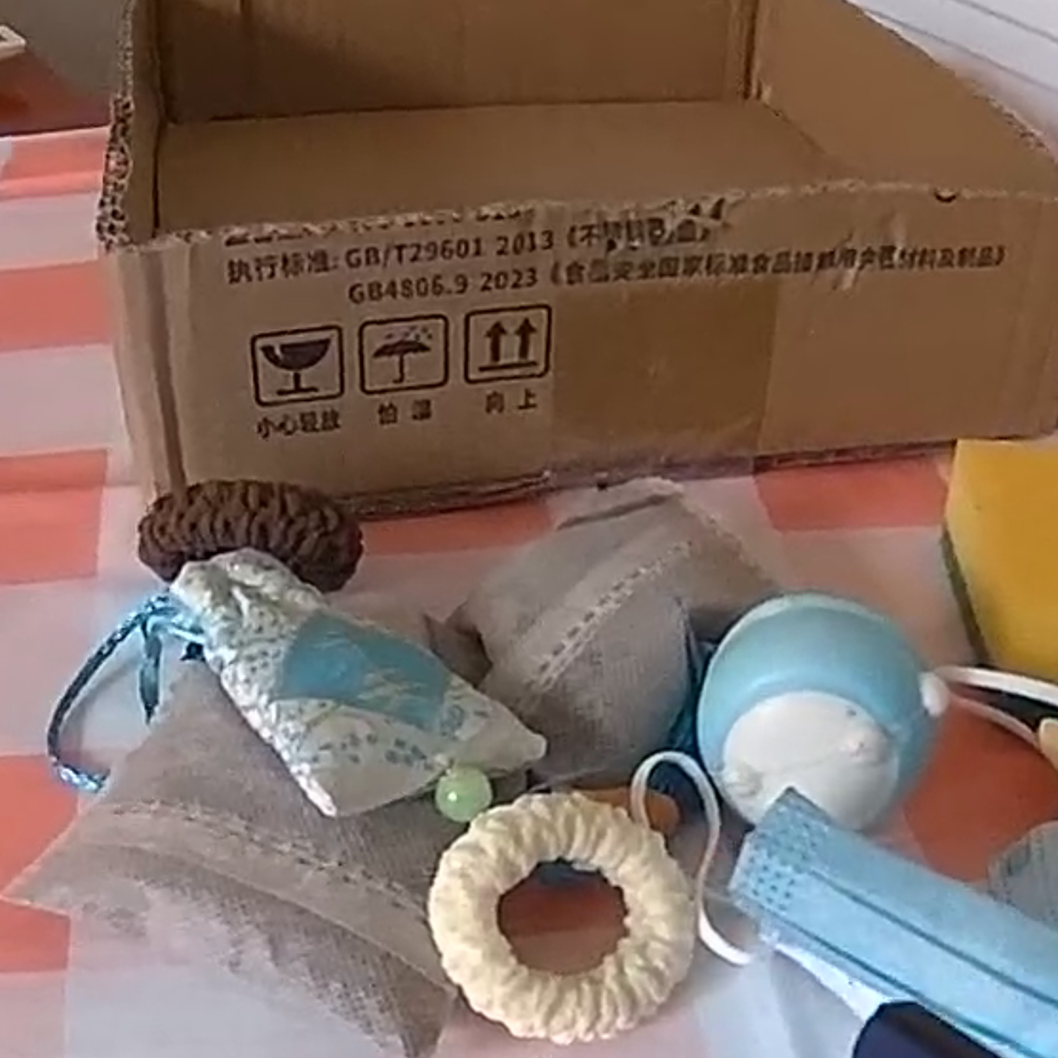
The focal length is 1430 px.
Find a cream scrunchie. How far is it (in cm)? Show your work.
Location: (571, 828)
Opposite edges: (491, 809), (632, 1026)
Size in pixels = √((632 - 491)² + (1026 - 809)²) = 259 px
True size ≈ 4.4 cm
Distance = focal length × true size / size in pixels = 1430 × 4.4 / 259 = 24.3 cm
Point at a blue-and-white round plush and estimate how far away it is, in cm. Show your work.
Location: (813, 699)
Opposite edges: (699, 699), (937, 721)
Size in pixels = √((937 - 699)² + (721 - 699)²) = 239 px
True size ≈ 4.5 cm
Distance = focal length × true size / size in pixels = 1430 × 4.5 / 239 = 26.9 cm
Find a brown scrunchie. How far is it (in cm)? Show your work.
Location: (200, 520)
Opposite edges: (140, 526), (362, 540)
Size in pixels = √((362 - 140)² + (540 - 526)²) = 222 px
True size ≈ 4.7 cm
Distance = focal length × true size / size in pixels = 1430 × 4.7 / 222 = 30.3 cm
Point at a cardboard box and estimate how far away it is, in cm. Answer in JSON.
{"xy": [432, 227], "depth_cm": 29.5}
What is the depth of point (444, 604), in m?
0.323
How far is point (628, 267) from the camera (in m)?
0.311
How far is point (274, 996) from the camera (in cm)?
24.8
